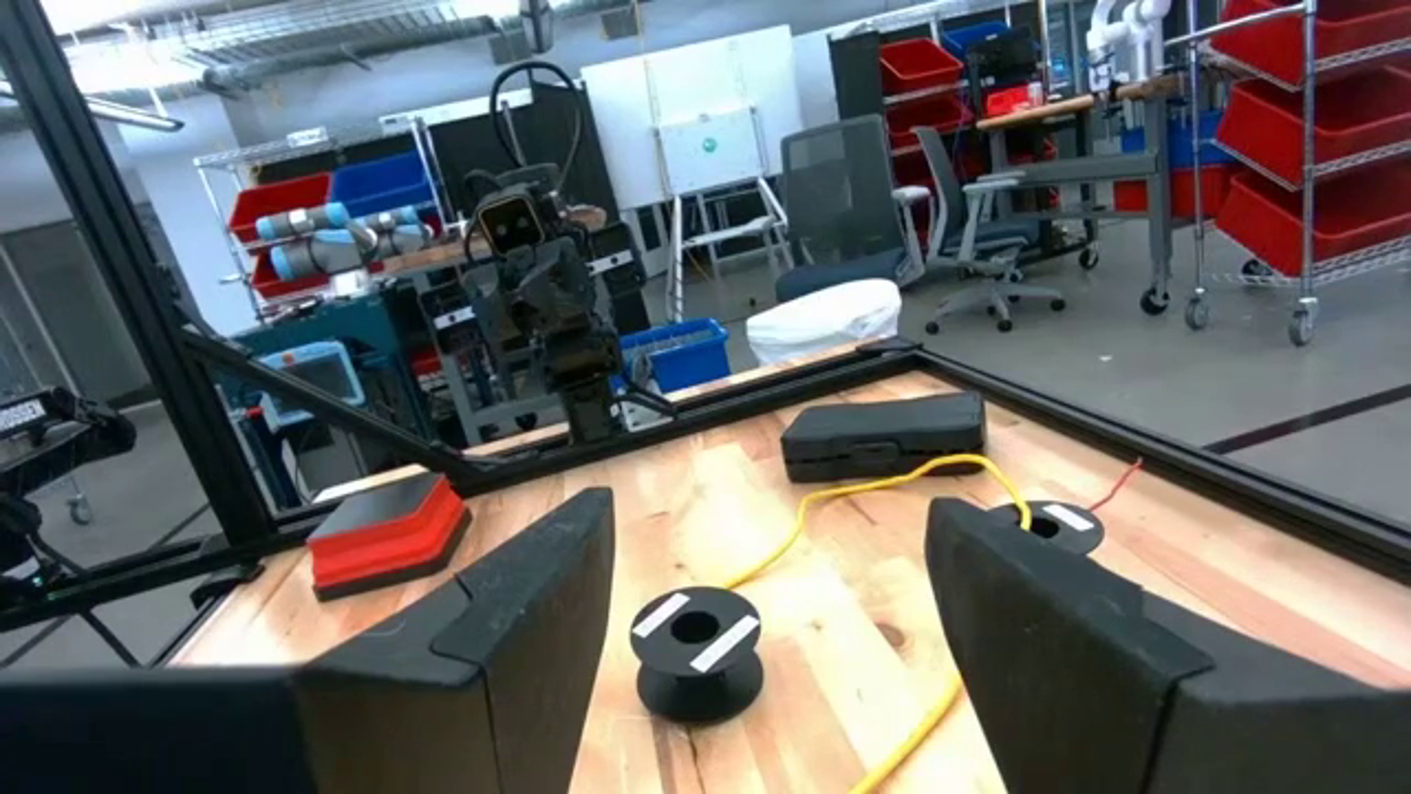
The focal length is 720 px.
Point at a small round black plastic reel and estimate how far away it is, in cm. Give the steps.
Pixel: (697, 625)
Endpoints: (693, 587), (700, 724)
Apparent size = √((700 − 693)² + (724 − 587)²) = 137 px
True size ≈ 7.0 cm
Depth = focal length × true size / apparent size = 720 × 7.0 / 137 = 36.8 cm
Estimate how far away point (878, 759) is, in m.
0.310
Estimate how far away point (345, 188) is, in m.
3.274
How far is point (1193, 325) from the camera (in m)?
2.878
